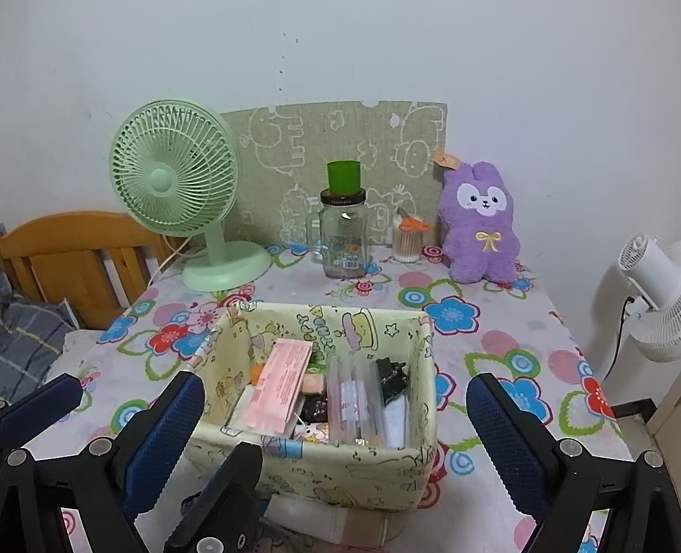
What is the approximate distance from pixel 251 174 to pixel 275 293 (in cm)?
26.6

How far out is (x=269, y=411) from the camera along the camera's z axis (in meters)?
0.26

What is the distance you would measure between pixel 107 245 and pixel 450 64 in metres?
0.87

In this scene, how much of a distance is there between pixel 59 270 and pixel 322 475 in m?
1.04

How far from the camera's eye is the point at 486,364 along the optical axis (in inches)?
14.42

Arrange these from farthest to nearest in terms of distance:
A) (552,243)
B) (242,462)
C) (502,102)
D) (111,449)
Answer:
(552,243)
(502,102)
(242,462)
(111,449)

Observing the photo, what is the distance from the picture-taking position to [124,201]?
44.9cm

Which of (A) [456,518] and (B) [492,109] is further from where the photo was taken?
(B) [492,109]

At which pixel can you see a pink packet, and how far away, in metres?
[280,381], 0.281 metres

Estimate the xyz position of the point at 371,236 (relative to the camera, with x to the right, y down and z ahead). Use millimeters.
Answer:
(62, -81, 674)

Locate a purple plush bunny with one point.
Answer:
(482, 225)

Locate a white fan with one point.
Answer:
[665,290]

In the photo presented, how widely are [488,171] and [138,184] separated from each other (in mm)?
582

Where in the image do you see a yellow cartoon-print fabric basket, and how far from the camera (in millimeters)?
[338, 471], 197 millimeters

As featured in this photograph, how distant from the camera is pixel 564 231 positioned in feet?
2.01

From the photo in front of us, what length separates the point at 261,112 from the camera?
1.880ft

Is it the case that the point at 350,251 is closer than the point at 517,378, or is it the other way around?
the point at 517,378

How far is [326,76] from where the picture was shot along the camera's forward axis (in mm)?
530

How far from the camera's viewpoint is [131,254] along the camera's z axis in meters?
0.71

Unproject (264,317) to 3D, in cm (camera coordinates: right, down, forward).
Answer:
(-7.6, 4.1, 33.1)

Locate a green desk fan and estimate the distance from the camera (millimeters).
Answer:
(176, 181), 411 millimeters

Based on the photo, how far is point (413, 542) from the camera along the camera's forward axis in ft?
0.65
